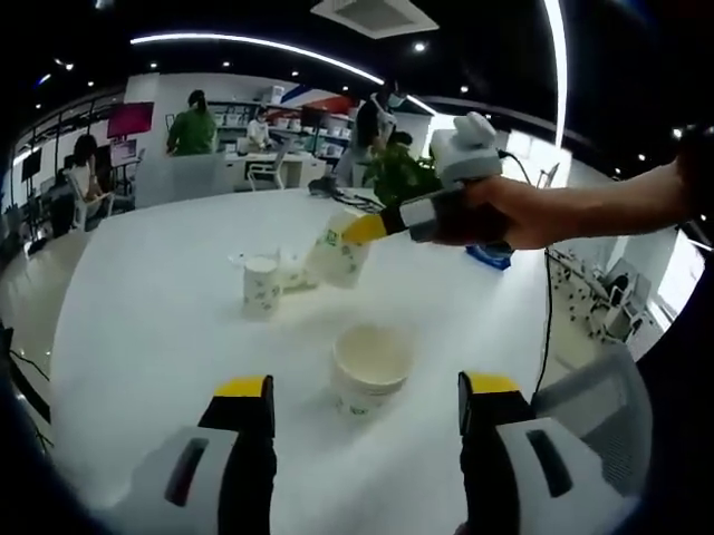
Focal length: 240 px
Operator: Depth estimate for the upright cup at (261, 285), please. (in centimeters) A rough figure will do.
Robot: 31 centimeters
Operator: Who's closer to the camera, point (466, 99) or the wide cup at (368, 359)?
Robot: the wide cup at (368, 359)
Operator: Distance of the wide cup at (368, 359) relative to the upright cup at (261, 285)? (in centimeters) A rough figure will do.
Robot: 19 centimeters
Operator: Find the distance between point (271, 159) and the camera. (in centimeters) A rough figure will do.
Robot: 257 centimeters
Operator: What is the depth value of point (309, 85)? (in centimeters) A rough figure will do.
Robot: 446 centimeters
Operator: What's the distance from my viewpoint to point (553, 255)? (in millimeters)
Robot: 3690 millimeters
